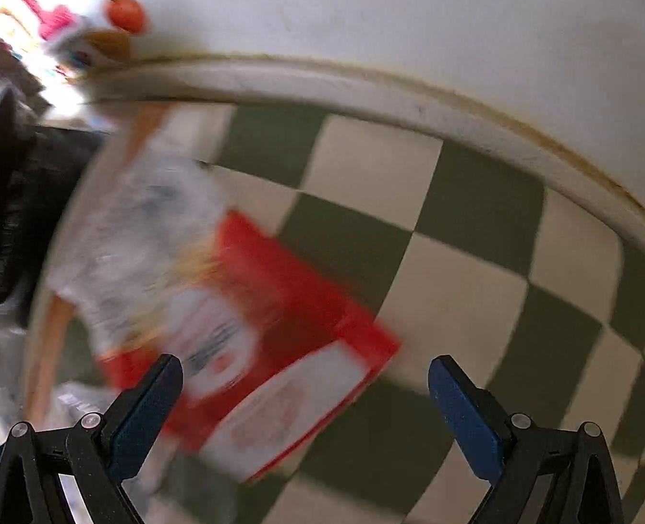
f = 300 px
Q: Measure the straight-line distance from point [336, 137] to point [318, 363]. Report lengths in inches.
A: Roughly 5.6 inches
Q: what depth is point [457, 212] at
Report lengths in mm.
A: Roughly 165 millimetres
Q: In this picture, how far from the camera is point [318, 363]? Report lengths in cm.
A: Roughly 15.3 centimetres
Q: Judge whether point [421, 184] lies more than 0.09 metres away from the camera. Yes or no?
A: Yes
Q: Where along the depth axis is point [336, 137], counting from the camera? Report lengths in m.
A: Roughly 0.187 metres
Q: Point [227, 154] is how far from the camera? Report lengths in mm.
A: Roughly 195 millimetres
